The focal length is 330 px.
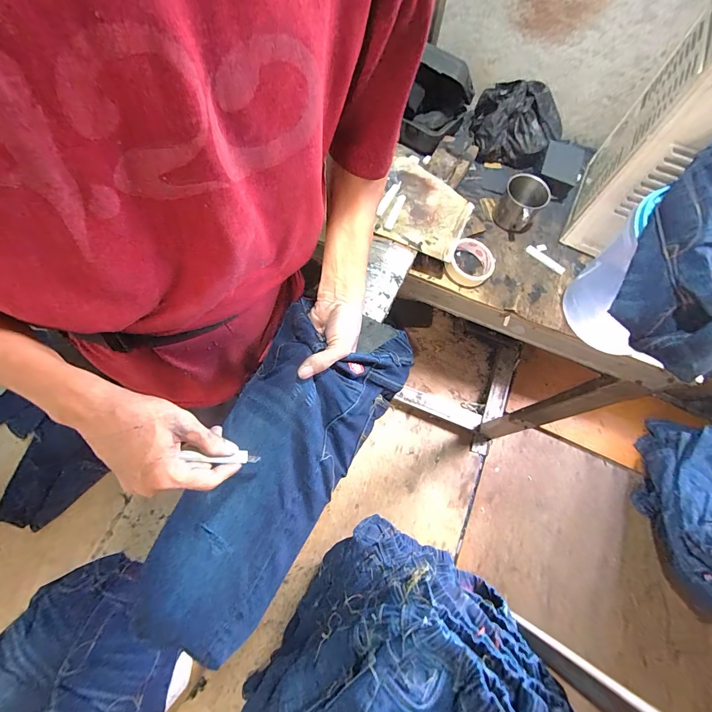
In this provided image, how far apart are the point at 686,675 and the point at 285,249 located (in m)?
1.927

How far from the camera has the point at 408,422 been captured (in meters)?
1.407

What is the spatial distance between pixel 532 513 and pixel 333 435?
1266 millimetres

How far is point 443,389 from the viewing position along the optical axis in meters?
1.463

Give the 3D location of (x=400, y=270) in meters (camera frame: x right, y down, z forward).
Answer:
(0.079, -0.152, 0.584)

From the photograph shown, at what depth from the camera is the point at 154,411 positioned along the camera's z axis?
0.299m

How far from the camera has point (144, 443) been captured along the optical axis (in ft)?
0.931

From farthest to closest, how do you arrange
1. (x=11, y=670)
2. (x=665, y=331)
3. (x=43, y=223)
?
(x=11, y=670)
(x=665, y=331)
(x=43, y=223)

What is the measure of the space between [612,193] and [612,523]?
137.0cm

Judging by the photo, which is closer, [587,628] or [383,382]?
[383,382]

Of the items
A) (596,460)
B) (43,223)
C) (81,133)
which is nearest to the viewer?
(81,133)

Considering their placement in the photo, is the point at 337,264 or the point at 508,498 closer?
the point at 337,264

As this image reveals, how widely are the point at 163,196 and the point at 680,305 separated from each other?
0.557 m

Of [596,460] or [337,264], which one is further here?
[596,460]

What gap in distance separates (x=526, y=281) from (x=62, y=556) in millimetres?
1798

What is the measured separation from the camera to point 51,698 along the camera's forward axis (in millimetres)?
645

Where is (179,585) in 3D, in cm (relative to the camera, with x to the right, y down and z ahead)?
(-21.4, 27.7, 39.7)

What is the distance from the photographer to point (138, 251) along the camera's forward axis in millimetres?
251

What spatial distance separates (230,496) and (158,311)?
0.797 ft

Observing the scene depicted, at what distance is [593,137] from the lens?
83.7 centimetres

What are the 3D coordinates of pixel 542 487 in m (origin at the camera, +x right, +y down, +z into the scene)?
(0.761, 0.538, 1.351)

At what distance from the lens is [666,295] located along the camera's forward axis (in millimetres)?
402

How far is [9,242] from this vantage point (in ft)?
0.682
